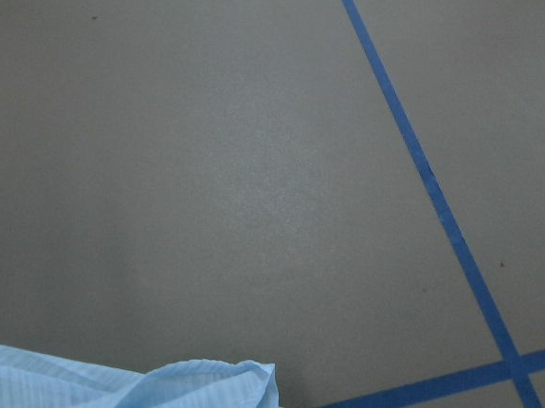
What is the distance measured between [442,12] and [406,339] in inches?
11.64

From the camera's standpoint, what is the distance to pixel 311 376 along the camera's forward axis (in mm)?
233

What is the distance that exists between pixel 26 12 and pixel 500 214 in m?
0.393

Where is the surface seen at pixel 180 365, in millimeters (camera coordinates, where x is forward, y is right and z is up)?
(224, -47, -83)

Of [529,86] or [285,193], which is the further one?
[529,86]

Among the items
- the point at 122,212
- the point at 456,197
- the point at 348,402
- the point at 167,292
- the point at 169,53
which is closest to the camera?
the point at 348,402

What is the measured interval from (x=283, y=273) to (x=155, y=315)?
0.076m

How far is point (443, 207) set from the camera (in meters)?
0.290

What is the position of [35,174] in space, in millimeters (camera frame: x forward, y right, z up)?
(282, -153, 19)

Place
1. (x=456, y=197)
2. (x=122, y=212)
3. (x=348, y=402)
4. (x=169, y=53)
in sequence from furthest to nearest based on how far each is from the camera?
(x=169, y=53) > (x=456, y=197) > (x=122, y=212) > (x=348, y=402)

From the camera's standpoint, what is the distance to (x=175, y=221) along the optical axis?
0.892 ft

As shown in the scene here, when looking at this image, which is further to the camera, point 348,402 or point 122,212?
point 122,212

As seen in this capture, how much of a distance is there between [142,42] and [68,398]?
0.853 feet

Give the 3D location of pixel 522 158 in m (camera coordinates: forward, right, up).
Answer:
(0.316, 0.180, 0.033)

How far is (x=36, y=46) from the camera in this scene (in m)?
0.337

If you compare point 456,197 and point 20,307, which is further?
point 456,197

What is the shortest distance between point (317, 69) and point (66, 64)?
19.1 cm

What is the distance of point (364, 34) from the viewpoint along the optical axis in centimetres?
36.9

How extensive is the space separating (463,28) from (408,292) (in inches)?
10.00

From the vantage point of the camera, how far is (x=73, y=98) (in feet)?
1.033

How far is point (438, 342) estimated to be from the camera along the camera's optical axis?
0.809ft

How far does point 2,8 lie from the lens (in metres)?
0.355

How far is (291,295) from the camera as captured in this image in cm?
25.4
